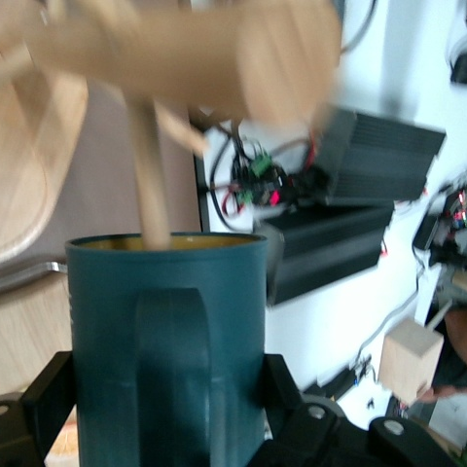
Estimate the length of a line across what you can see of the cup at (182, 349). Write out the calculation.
True span ≈ 6.7 cm
Opposite edges: (72, 349), (264, 349)
Span in the image = 264 - 72 = 192 px
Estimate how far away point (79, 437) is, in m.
0.135
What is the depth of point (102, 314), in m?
0.114
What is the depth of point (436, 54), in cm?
58.1
